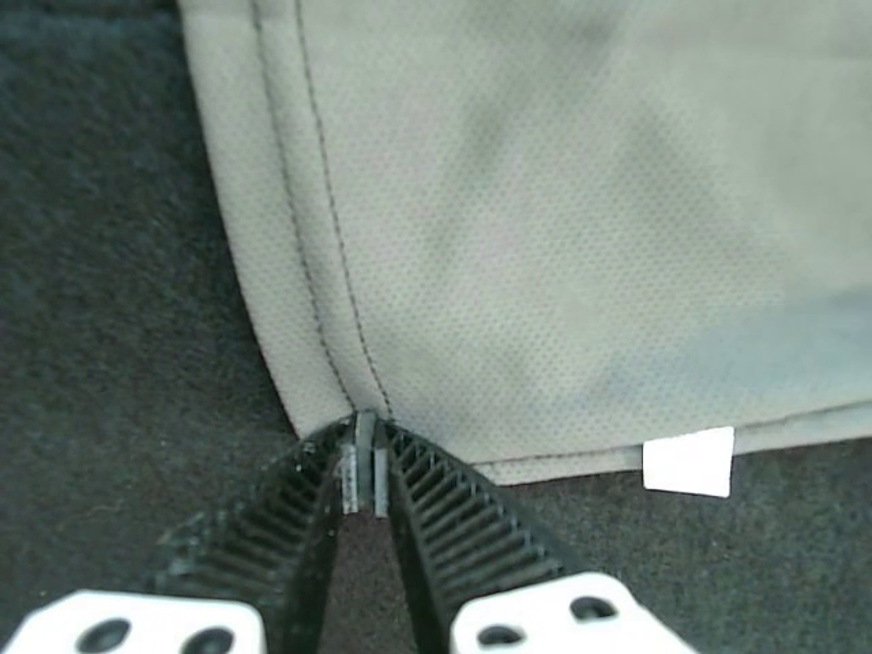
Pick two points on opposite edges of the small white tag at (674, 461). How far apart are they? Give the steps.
Actual size ≈ 2.2 cm
Edges: (643, 461), (730, 461)
Size in pixels = 730 - 643 = 87 px
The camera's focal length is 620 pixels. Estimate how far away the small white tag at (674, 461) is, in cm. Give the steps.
Distance = focal length * actual size / size in pixels = 620 * 2.2 / 87 = 15.7 cm
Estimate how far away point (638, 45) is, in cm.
13.9
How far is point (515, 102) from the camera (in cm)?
13.9
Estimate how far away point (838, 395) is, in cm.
15.7
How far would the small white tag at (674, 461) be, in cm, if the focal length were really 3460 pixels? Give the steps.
Distance = focal length * actual size / size in pixels = 3460 * 2.2 / 87 = 87.5 cm
